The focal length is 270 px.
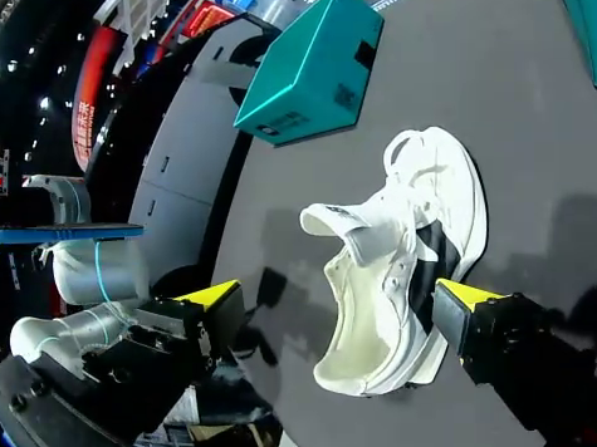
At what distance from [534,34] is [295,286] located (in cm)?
56.2

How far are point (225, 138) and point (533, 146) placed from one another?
2.659m

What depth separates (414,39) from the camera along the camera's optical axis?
361 mm

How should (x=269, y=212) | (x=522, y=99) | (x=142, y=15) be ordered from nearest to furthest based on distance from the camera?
(x=522, y=99), (x=269, y=212), (x=142, y=15)

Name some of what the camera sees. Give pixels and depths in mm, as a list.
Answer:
- teal box [309, 65]: 387 mm
- shoe [402, 254]: 195 mm

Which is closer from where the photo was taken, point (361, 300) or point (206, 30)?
point (361, 300)

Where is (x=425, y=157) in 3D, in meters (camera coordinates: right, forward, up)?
(0.125, 0.238, 0.064)

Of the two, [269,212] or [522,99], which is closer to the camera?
[522,99]

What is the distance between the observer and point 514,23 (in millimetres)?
190

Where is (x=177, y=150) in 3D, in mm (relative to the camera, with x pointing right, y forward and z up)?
(-1183, 2320, 662)

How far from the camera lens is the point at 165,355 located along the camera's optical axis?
6.3 centimetres

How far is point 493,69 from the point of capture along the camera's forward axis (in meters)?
0.227

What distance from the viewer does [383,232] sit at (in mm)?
186

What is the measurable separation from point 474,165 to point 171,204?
2562 mm

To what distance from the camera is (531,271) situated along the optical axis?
0.560 feet

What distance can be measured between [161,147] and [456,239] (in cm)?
260.0

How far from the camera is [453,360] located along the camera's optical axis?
216mm

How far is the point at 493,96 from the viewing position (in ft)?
0.746
